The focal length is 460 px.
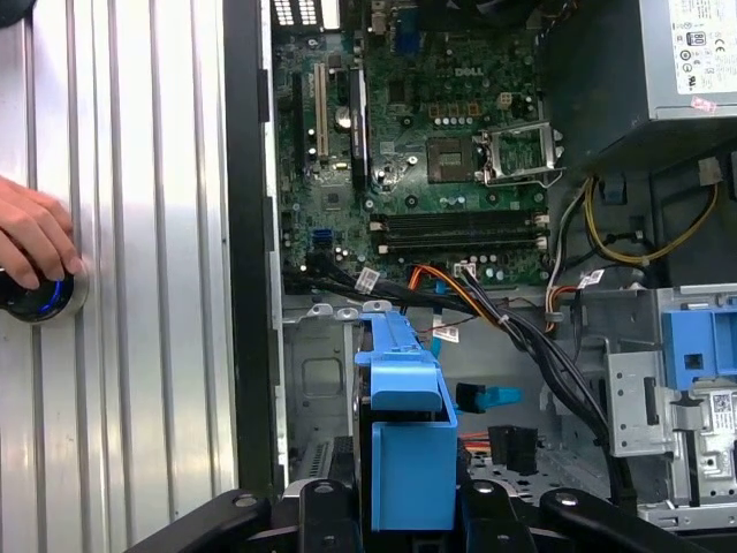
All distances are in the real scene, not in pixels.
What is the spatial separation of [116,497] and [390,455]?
0.421 meters

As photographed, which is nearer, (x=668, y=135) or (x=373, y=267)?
(x=668, y=135)

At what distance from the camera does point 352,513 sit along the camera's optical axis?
102 mm

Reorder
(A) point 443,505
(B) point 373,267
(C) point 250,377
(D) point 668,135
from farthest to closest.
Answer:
(B) point 373,267, (D) point 668,135, (C) point 250,377, (A) point 443,505

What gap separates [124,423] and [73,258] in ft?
0.518

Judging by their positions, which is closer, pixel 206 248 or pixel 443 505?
pixel 443 505

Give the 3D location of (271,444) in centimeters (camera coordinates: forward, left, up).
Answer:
(25.3, 5.2, -9.0)

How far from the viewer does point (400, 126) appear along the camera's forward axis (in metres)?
0.420

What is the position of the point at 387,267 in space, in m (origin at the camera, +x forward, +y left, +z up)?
(0.408, -0.019, 0.012)

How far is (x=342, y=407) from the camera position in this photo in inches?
16.45

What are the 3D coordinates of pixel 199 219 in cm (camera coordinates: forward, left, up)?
(43.2, 15.7, 5.9)

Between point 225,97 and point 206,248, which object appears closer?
point 225,97

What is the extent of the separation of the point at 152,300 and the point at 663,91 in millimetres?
434

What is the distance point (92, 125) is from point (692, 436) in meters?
0.541

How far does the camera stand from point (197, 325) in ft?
1.396

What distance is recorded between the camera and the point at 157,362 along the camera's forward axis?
0.423 m

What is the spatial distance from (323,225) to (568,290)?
220 millimetres

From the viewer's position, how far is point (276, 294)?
260 millimetres

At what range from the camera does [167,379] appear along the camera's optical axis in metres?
0.426

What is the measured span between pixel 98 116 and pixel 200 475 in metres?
0.353

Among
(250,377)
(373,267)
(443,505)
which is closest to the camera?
(443,505)

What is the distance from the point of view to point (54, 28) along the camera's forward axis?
17.29 inches

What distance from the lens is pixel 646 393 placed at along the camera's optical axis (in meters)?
0.267
